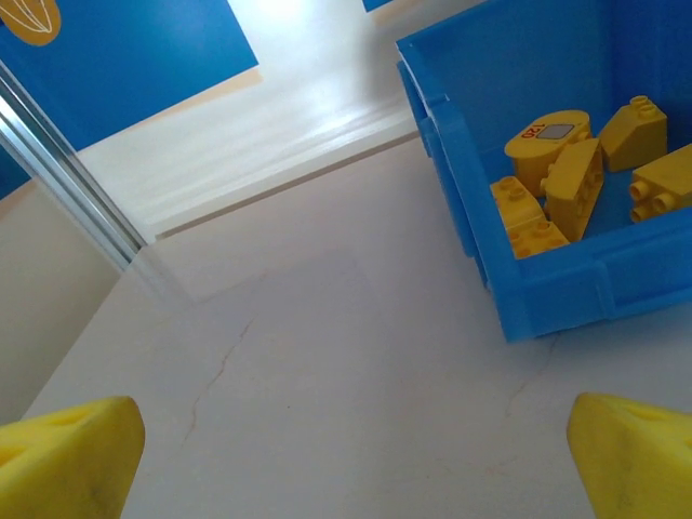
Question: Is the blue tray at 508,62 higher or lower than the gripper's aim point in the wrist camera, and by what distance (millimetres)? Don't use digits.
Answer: sixty-eight millimetres up

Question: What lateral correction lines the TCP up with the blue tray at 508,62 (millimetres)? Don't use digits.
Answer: one hundred nineteen millimetres right

